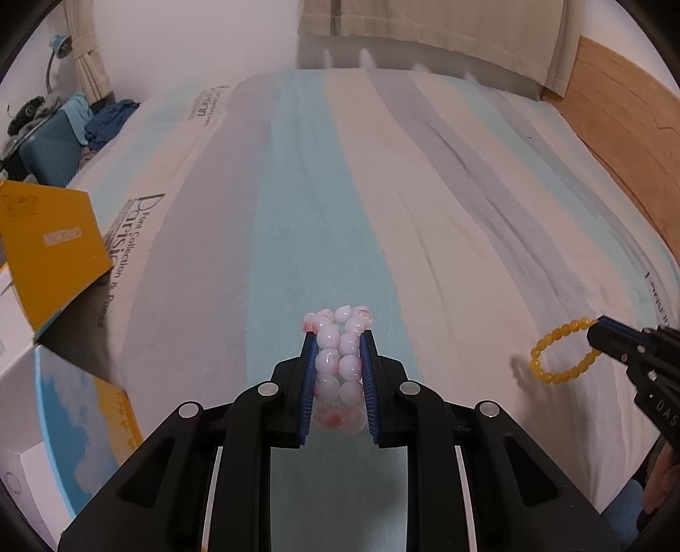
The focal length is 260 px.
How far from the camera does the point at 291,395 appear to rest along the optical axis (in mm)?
76

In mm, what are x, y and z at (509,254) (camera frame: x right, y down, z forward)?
(224, -32, 287)

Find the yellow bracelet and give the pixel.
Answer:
(561,350)

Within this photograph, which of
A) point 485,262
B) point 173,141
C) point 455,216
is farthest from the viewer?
point 173,141

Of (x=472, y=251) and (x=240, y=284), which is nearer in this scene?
(x=240, y=284)

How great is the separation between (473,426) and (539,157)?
2.607 feet

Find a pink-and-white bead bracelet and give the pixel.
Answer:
(338, 365)

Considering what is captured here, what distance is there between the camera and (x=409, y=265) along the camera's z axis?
0.274 meters

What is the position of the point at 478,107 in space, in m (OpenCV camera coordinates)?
(0.465, -0.570, 0.635)

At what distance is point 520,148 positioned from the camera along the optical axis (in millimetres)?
522

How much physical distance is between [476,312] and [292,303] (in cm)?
18.4

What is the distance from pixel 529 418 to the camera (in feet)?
0.562

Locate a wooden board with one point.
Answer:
(628,128)

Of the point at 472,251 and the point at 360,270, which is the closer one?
the point at 360,270

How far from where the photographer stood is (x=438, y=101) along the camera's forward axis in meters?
0.618

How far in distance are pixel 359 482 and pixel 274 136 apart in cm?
55.8

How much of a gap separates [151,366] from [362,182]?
355mm

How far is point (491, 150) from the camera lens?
480 mm

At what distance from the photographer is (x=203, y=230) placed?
0.302m

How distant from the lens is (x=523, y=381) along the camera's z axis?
193 mm
